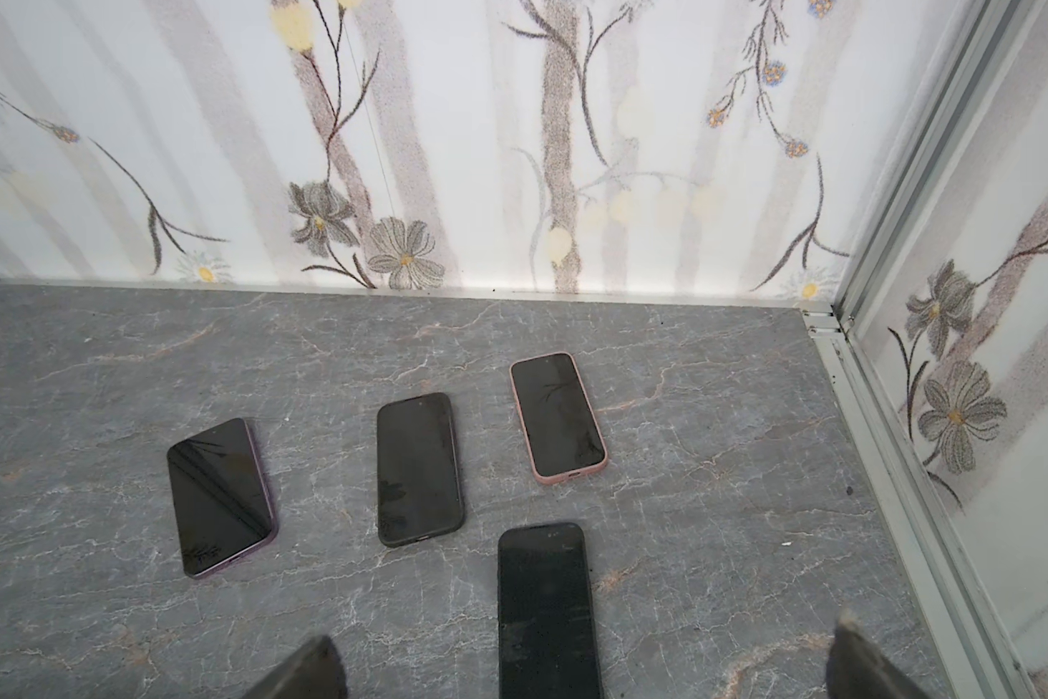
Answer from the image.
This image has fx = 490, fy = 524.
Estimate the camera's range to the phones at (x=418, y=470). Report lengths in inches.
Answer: ~18.1 in
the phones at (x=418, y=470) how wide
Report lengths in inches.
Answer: ~3.0 in
